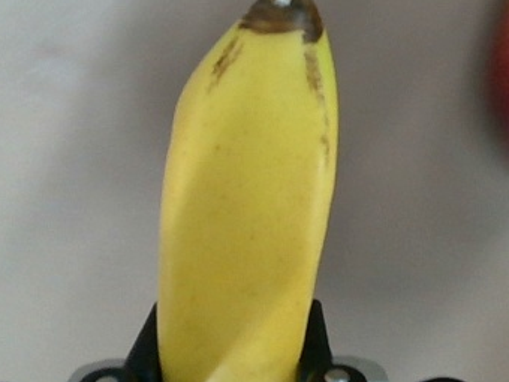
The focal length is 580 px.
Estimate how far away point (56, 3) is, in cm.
21.8
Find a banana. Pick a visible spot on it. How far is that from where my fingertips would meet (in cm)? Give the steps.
Where the fingertips would meet: at (237, 333), depth: about 16.4 cm
Banana: at (250, 159), depth: about 12.1 cm
Ahead = object depth - fingertip depth = 12.1 - 16.4 = -4.3 cm
Right of the fingertips: about 0.5 cm
Down from the fingertips: about -5.3 cm
Total distance = sqrt(ahead^2 + right^2 + down^2) = sqrt((-4.3)^2 + 0.5^2 + (-5.3)^2) = 6.8 cm
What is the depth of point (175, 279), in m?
0.13
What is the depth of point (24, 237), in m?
0.25
